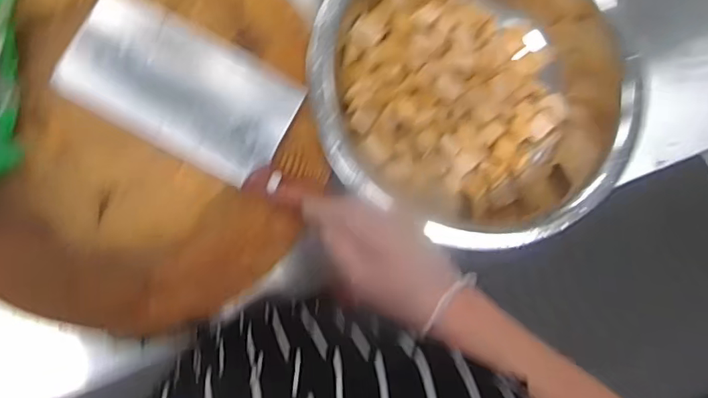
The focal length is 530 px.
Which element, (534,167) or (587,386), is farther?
(534,167)

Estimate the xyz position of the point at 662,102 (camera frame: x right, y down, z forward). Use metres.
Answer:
(0.427, -0.135, 0.728)

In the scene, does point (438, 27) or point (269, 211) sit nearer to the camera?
point (269, 211)

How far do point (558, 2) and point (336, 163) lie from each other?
400 mm

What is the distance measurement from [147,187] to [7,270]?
5.62 inches

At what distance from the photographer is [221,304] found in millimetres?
531

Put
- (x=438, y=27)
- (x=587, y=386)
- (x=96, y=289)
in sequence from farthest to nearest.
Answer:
(x=438, y=27) → (x=96, y=289) → (x=587, y=386)

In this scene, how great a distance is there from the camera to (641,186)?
636mm

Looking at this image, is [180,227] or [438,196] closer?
[180,227]

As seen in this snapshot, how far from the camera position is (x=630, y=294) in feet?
5.18

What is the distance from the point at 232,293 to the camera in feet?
1.74

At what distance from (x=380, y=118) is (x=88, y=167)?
308mm

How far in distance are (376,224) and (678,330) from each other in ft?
4.79

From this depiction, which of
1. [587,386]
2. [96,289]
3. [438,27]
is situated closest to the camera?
[587,386]

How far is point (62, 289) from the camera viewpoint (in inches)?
19.85

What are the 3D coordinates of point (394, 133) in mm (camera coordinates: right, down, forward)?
(48, -78, 617)

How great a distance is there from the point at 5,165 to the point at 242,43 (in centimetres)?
24.9

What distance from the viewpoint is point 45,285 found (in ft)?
1.65

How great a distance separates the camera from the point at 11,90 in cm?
48.0

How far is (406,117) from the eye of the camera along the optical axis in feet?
1.94

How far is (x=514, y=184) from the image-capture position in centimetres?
64.6

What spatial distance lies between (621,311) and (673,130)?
104.9 centimetres

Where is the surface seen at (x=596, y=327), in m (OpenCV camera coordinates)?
(0.730, 0.380, 1.655)
